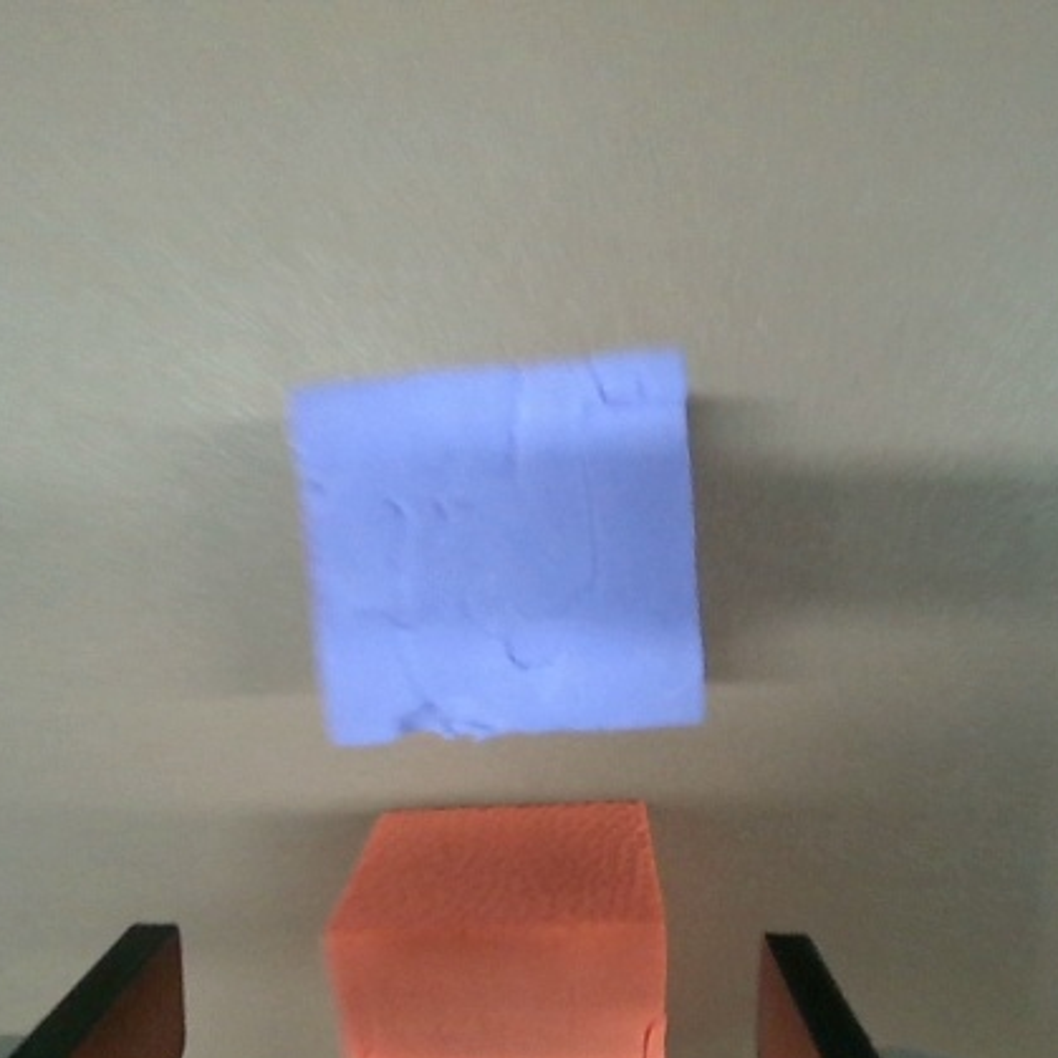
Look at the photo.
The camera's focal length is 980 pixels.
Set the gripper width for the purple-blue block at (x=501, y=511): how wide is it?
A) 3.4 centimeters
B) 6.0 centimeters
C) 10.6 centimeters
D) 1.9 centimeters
B
